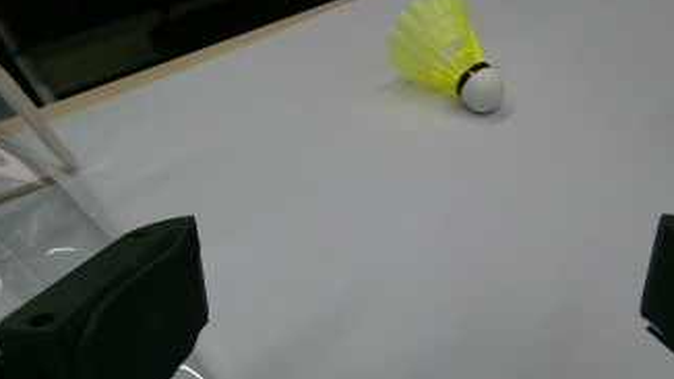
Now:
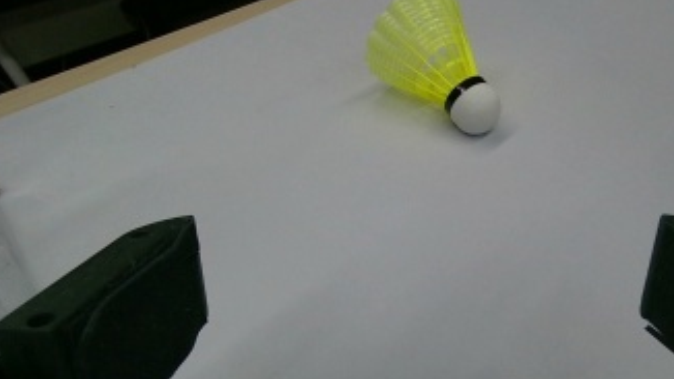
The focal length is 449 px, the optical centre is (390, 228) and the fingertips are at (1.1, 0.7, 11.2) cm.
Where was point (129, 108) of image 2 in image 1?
[181, 102]
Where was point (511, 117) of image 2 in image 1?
[514, 97]
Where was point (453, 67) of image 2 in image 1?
[463, 55]
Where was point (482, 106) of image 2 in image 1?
[488, 87]
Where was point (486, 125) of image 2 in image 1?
[493, 104]
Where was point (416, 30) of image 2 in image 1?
[431, 25]
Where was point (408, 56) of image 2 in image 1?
[424, 48]
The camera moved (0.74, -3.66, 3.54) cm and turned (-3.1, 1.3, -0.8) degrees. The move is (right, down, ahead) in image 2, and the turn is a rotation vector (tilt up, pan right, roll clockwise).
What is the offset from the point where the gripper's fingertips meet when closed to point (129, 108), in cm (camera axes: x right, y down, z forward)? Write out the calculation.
In image 1: (181, 102)
Lens distortion: small
Corrected for the turn = (181, 102) rotated by (3.1, -1.3, 0.8) degrees = (167, 71)
Shift in x = 167 - 129 = 38 px
Pixels from centre = 167 - 390 = -223 px
Depth = (focal length * move right - pixels from centre * move ahead) / shift = (449 * 0.74 - (-223) * 3.54) / 38 = (332.26 - (-789.42)) / 38 = 1121.68 / 38 = 29.5 cm
Right of the camera: about -17.4 cm
Down from the camera: about -8.0 cm
From the fingertips = (right, down, depth) - fingertips = (-17.4, -8.0, 29.5) - (1.1, 0.7, 11.2) = (-18.5, -8.7, 18.3) cm
Between the fingers? no
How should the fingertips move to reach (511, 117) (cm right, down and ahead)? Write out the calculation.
In image 1: (514, 97)
Lens distortion: small
Corrected for the turn = (514, 97) rotated by (3.1, -1.3, 0.8) degrees = (507, 73)
Shift in y = 73 - 117 = -44 px
Pixels from centre = 73 - 228 = -155 px
Depth = (focal length * move down - pixels from centre * move ahead) / shift = (449 * (-3.66) - (-155) * 3.54) / (-44) = (-1643.34 - (-548.7)) / (-44) = -1094.64 / (-44) = 24.9 cm
Right of the camera = (x - centre x) * depth / focal length = (511 - 390) * 24.9 / 449 = 6.7 cm
Down from the camera = (y - centre y) * depth / focal length = (117 - 228) * 24.9 / 449 = -6.2 cm
From the fingertips = (right, down, depth) - fingertips = (6.7, -6.2, 24.9) - (1.1, 0.7, 11.2) = (5.6, -6.9, 13.7) cm
Between the fingers? no
